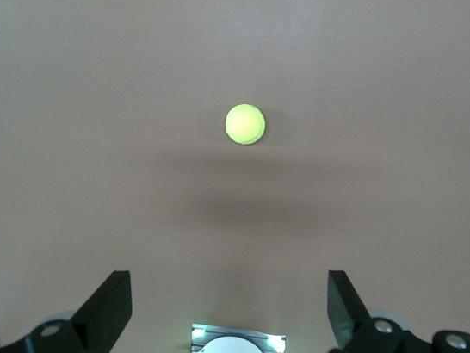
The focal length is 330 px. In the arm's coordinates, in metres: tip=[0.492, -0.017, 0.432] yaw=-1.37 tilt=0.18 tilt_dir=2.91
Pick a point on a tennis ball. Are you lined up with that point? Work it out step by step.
Tennis ball: at (245, 124)
Where the gripper would land: (262, 129)
Offset right in the image ≈ -0.027 m
Offset up in the image ≈ 0.010 m
Image right, in the arm's axes = (cos(yaw), sin(yaw)) = (cos(-1.37), sin(-1.37)) = (0.199, -0.980)
Image up, in the arm's axes = (-sin(yaw), cos(yaw)) = (0.980, 0.199)
Move = offset right * image right + offset up * image up = -0.027 * (0.199, -0.980) + 0.010 * (0.980, 0.199) = (0.004, 0.028) m
Goal = tip + move = (0.492, -0.017) + (0.004, 0.028) = (0.496, 0.011) m
Distance to move = sqrt(0.004^2 + 0.028^2) = 0.028 m
Lined up (within 0.02 m)? 0.028 >= 0.02, so no
